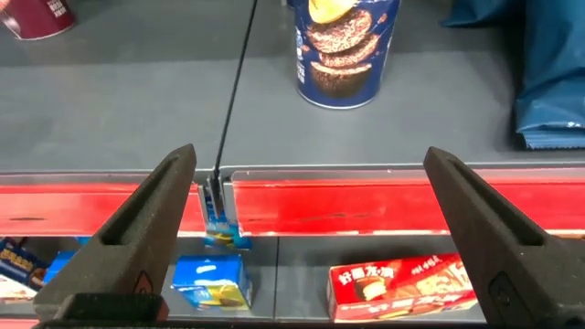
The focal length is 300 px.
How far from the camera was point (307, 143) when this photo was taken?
215 millimetres

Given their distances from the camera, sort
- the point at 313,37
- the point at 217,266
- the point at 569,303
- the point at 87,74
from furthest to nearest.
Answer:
the point at 217,266
the point at 87,74
the point at 313,37
the point at 569,303

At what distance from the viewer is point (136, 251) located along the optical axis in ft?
0.24

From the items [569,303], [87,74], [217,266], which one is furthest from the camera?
[217,266]

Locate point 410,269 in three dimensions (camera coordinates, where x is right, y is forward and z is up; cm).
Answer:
(19.6, 48.8, -17.3)

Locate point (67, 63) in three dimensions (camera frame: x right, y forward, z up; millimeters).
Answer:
(-221, 292, 99)

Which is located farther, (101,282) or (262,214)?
(262,214)

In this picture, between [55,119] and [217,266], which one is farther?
[217,266]

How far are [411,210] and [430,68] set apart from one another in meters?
0.14

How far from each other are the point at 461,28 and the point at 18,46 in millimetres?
464

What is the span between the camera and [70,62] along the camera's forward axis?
0.960 ft

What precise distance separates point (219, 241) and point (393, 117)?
46.3 centimetres

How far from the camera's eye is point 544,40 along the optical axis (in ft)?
0.72

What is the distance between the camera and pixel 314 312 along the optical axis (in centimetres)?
54.2

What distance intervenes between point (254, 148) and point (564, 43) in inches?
8.95

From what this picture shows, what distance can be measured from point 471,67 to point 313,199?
0.630 feet

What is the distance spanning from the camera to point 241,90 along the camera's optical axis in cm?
25.3

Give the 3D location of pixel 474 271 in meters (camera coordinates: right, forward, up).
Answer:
(0.055, 0.089, -0.032)

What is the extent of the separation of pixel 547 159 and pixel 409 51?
144 millimetres

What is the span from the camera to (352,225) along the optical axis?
21.2cm

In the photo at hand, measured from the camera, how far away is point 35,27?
0.32 metres

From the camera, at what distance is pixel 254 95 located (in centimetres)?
24.9
